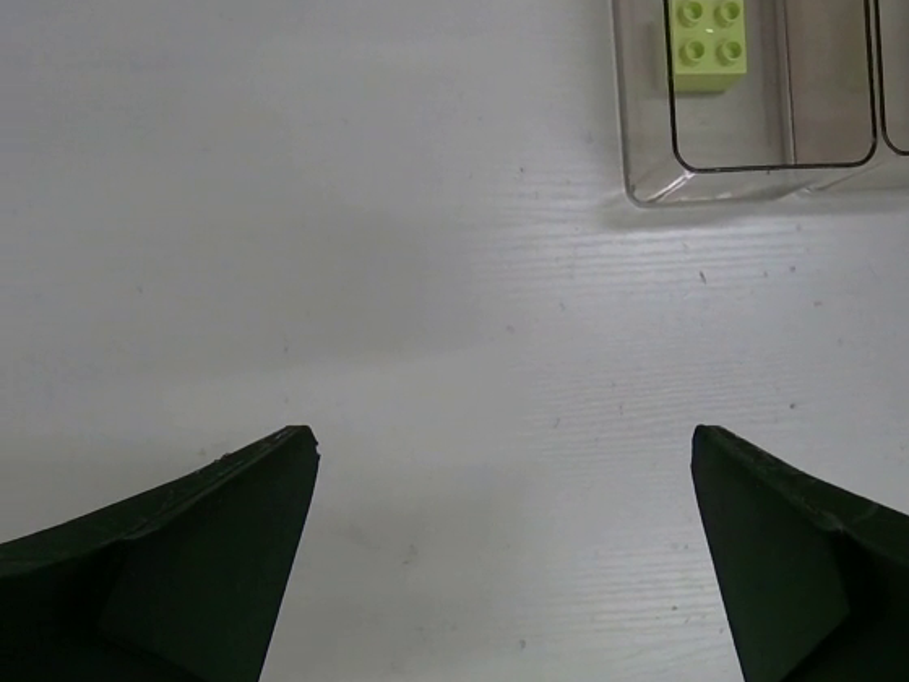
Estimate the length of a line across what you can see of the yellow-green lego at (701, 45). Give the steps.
Physical size ≈ 3.0 cm
Edge pixels: (672, 45), (745, 45)
Size in the image = 745 - 672 = 73 px
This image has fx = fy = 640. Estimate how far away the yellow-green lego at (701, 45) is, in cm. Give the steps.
Depth = focal length · physical size / size in the image = 640 · 3.0 / 73 = 26.3 cm
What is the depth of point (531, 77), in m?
0.27
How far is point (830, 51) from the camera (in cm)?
28.8
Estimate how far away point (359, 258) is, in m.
0.27
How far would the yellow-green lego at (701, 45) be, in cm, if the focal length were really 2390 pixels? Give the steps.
Depth = focal length · physical size / size in the image = 2390 · 3.0 / 73 = 98.2 cm
